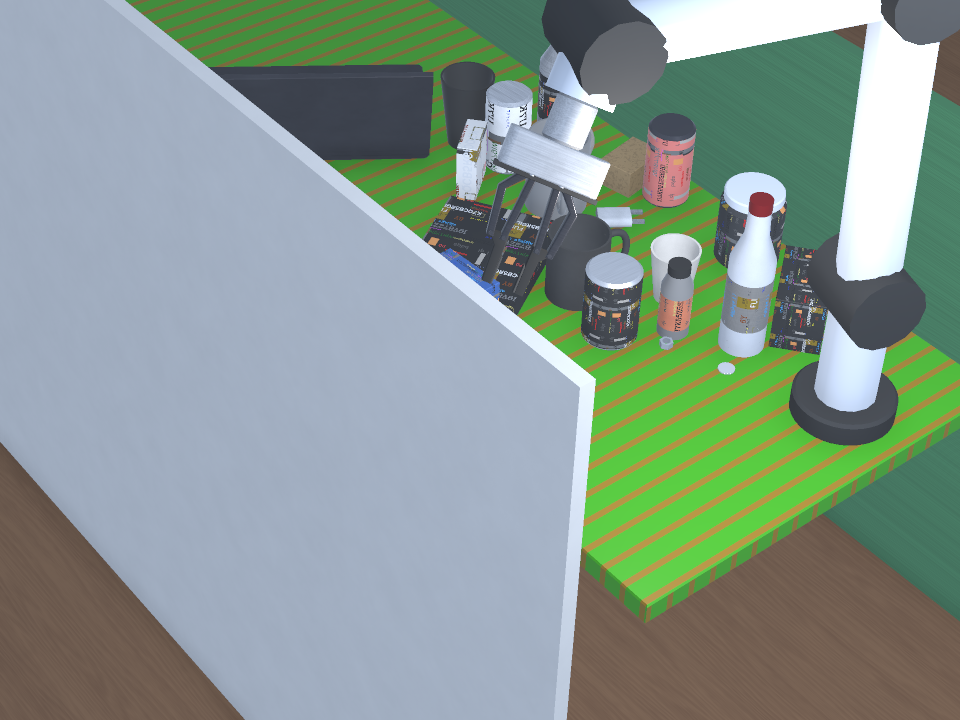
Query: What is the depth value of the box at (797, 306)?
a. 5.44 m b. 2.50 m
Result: b
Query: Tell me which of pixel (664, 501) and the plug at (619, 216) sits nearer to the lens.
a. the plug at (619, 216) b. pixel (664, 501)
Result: b
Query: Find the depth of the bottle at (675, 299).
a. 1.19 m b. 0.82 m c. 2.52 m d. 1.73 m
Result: c
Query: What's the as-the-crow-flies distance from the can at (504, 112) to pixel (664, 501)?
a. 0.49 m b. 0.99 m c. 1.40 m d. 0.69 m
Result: d
